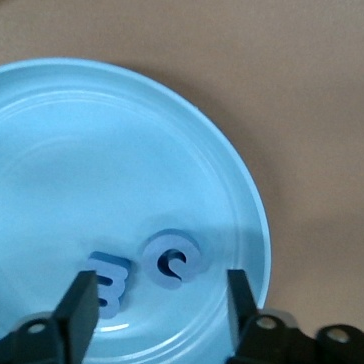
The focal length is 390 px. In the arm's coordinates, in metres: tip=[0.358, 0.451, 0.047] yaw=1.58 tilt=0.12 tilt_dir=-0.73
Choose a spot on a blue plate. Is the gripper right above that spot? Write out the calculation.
Blue plate: pixel (15, 184)
Going straight down, the gripper lands at: (171, 246)
Offset right in the picture ≈ -0.084 m
Offset up in the picture ≈ 0.031 m
Picture right, in the arm's axes = (cos(yaw), sin(yaw)) = (cos(1.58), sin(1.58)) = (-0.009, 1.000)
Picture up, in the arm's axes = (-sin(yaw), cos(yaw)) = (-1.000, -0.009)
Move = offset right × picture right + offset up × picture up = -0.084 × (-0.009, 1.000) + 0.031 × (-1.000, -0.009) = (-0.030, -0.084) m
New position = tip + move = (0.358, 0.451) + (-0.030, -0.084) = (0.328, 0.367) m
Length of the move = √((-0.030)² + (-0.084)²) = 0.089 m
Lined up (within 0.02 m)? 0.089 ≥ 0.02, so no
